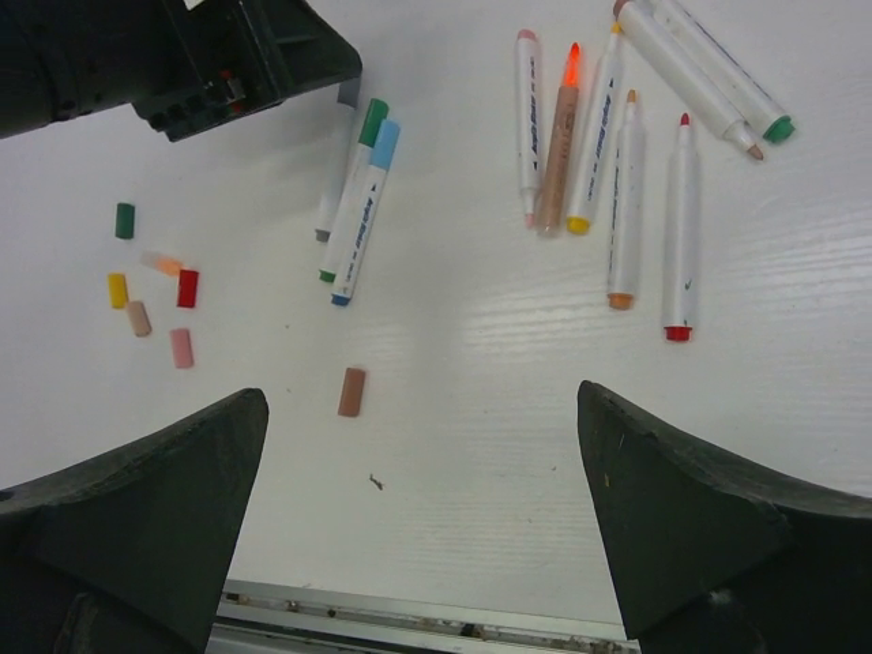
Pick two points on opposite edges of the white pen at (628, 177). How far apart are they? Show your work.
Actual size ≈ 11.3 cm
Opposite edges: (622, 310), (633, 91)
Apparent size = √((633 − 622)² + (310 − 91)²) = 219 px
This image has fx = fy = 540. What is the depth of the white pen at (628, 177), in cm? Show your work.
Distance from the camera = focal length × actual size ÷ apparent size = 540 × 11.3 ÷ 219 = 27.9 cm
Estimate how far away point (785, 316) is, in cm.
24.2
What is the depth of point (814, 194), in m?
0.24
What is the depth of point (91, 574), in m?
0.07
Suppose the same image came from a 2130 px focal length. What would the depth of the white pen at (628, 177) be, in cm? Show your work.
Distance from the camera = focal length × actual size ÷ apparent size = 2130 × 11.3 ÷ 219 = 109.9 cm
